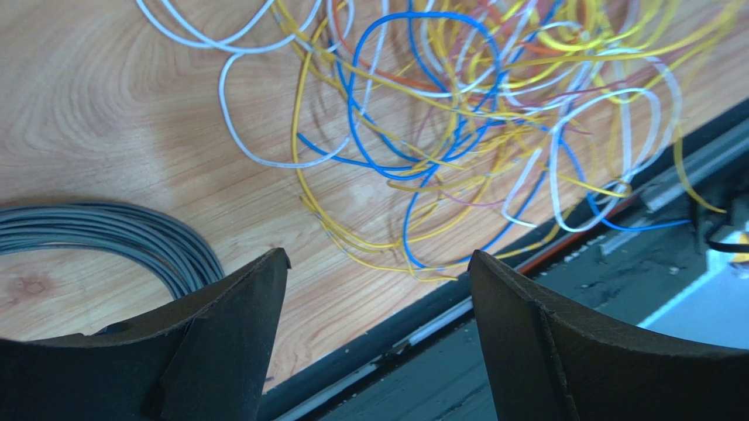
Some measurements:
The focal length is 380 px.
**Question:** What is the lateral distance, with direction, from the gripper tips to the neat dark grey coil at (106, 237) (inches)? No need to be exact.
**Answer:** left 4 inches

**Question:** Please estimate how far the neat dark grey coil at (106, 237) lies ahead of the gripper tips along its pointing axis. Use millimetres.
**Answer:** 10 millimetres

